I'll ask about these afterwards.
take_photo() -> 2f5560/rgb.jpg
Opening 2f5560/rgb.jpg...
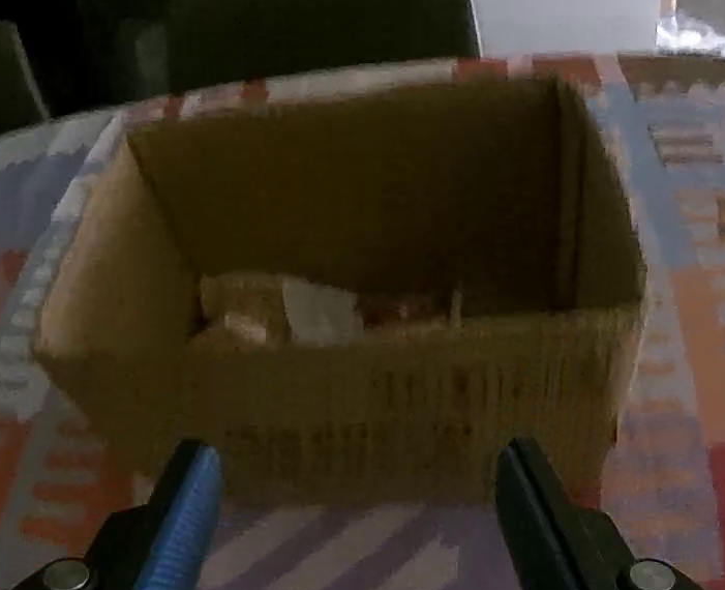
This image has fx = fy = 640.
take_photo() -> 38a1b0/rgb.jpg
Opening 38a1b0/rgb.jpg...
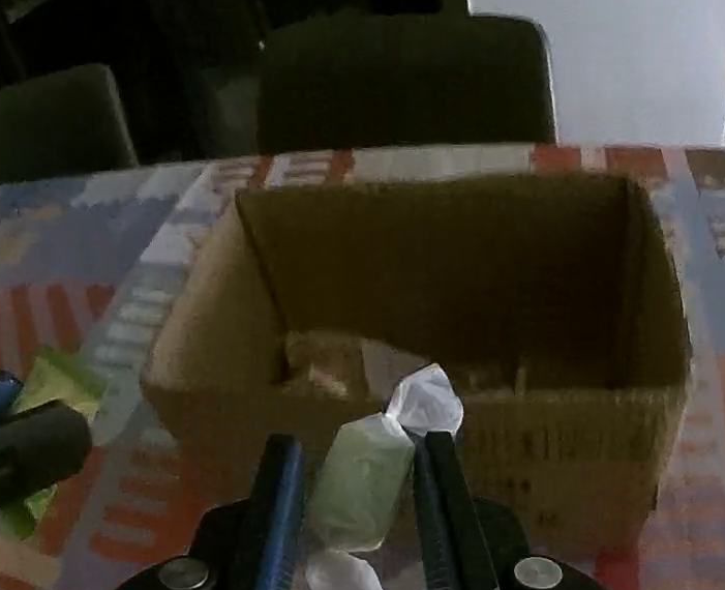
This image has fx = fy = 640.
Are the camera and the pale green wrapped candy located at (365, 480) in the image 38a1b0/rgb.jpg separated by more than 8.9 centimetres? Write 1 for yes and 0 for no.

1

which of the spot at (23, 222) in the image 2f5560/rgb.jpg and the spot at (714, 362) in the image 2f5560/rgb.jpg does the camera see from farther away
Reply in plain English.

Of the spot at (23, 222) in the image 2f5560/rgb.jpg and the spot at (714, 362) in the image 2f5560/rgb.jpg, the more remote from the camera is the spot at (23, 222) in the image 2f5560/rgb.jpg.

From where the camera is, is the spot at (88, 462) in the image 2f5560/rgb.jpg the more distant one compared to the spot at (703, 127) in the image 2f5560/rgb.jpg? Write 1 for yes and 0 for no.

0

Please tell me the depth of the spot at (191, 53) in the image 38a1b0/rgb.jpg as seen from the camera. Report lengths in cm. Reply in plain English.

From the lens, the spot at (191, 53) in the image 38a1b0/rgb.jpg is about 160.2 centimetres away.

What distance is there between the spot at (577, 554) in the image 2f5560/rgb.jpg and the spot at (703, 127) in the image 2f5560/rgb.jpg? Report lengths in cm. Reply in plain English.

The estimated distance from the spot at (703, 127) in the image 2f5560/rgb.jpg to the spot at (577, 554) in the image 2f5560/rgb.jpg is 49.2 centimetres.

